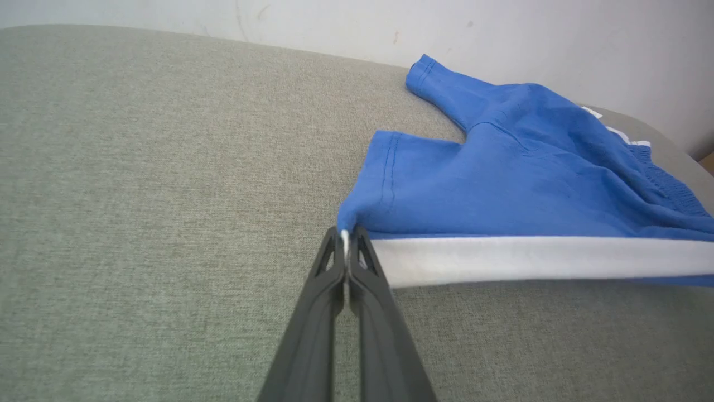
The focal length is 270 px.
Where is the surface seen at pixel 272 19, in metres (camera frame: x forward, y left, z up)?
(0.445, 0.138, 0.285)

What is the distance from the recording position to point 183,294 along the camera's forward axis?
13.5cm

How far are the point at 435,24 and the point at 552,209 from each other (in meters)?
0.418

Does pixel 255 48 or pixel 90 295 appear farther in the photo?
pixel 255 48

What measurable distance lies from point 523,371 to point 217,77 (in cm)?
32.2

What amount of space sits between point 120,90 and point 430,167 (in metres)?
0.269

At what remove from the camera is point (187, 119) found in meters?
0.211

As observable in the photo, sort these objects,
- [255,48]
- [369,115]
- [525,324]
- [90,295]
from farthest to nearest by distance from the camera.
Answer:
[255,48], [369,115], [525,324], [90,295]

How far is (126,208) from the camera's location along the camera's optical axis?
158mm

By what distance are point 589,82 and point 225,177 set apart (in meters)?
0.785

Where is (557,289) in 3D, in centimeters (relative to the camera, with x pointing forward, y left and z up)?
(16.5, -12.4, -6.0)

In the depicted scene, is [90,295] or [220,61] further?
[220,61]

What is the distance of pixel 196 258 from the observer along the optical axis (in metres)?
0.146

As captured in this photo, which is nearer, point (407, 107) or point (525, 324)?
point (525, 324)

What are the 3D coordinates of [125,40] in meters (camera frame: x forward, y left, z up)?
(0.297, 0.261, 0.172)

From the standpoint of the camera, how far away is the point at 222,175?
181 millimetres

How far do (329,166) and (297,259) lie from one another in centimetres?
7.1

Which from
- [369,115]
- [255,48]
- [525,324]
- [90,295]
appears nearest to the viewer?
[90,295]

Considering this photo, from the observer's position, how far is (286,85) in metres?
0.258

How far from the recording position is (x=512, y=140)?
9.79 inches

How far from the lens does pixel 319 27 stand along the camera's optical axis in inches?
18.23

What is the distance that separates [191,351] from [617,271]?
0.230 meters

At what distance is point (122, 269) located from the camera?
0.138 meters
